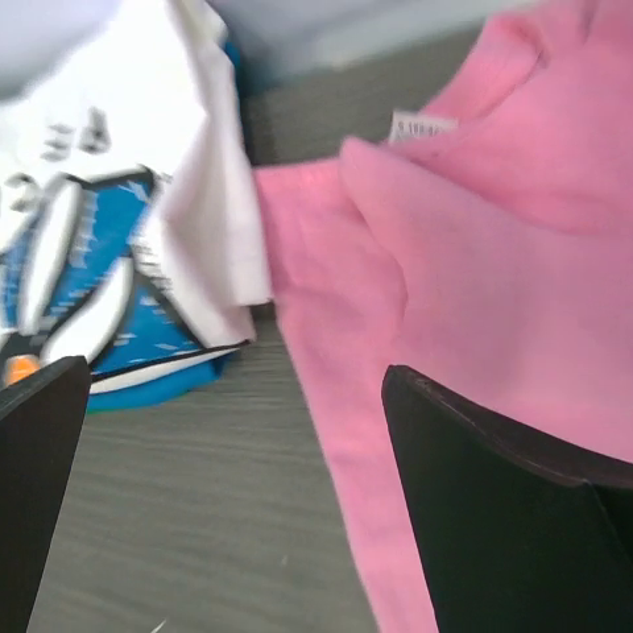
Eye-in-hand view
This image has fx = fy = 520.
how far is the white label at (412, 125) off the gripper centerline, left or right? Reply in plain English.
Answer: The side-to-side move that centers the gripper on the white label at (412, 125) is 84 millimetres to the right.
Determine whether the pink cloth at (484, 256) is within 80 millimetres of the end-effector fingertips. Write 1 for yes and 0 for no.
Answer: 0
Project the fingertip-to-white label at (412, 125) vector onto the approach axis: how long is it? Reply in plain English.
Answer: In the pointing direction, the distance still to close between the jaws and the white label at (412, 125) is 146 millimetres.
